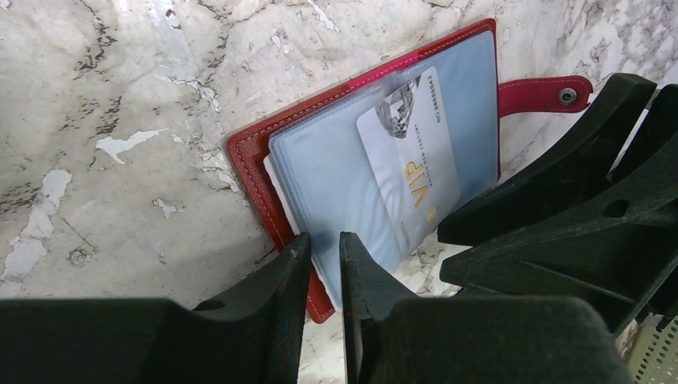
In this picture, how far from the camera is the silver VIP card at pixel [408, 160] (cm)? 17.4 cm.
what is distance of the narrow slit at pixel [324, 240] to the camera
Give it in cm. 15.7 cm.
At what distance from the camera does the point at [20, 171] appear (cm)? 9.9 cm.
what is distance of the point at [507, 178] to the camera
Give it in cm. 25.2 cm.
how far away is the point at [475, 285] from the camera in this shot
Give it in cm. 17.3 cm.
Checking: how far is the point at [329, 274] from my camera right now (cm)? 16.4 cm.
How far into the scene is the point at [649, 236], counting from the camera (cm)? 14.0 cm.
